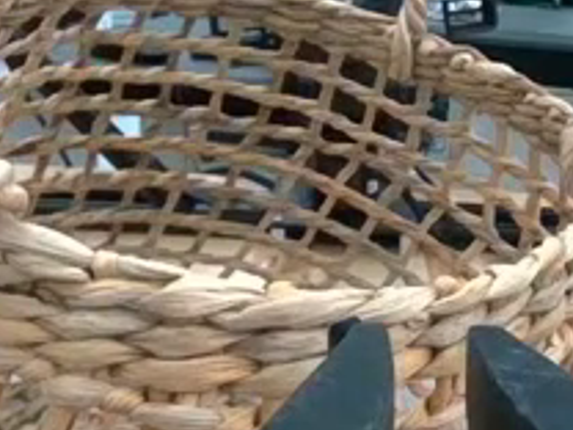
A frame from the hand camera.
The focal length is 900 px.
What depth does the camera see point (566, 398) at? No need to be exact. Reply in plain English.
That's 0.08 metres.

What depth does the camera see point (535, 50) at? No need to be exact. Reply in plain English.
That's 1.04 metres.

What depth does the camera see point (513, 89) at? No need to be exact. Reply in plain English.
That's 0.37 metres.

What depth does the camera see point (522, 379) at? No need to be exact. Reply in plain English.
That's 0.09 metres.

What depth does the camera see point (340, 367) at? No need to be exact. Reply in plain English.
That's 0.09 metres.

